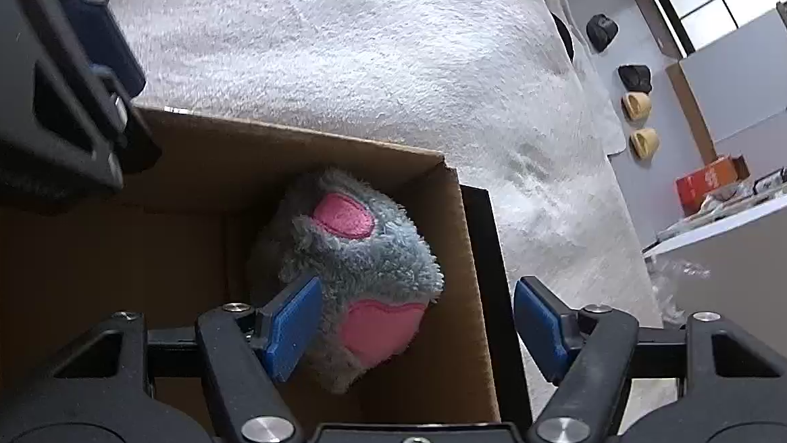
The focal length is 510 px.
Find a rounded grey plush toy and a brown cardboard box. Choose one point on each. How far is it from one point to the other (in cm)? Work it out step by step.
Rounded grey plush toy: at (333, 228), depth ≈ 18.1 cm
Brown cardboard box: at (164, 249), depth ≈ 20.3 cm
Difference in the image plane ≈ 8.4 cm
Depth difference = 20.3 - 18.1 = 2.2 cm
Total distance = √(difference in the image plane² + depth difference²) = √(8.4² + 2.2²) = 8.7 cm
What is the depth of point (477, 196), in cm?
32.7
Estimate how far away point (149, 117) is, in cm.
14.1
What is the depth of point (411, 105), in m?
0.366
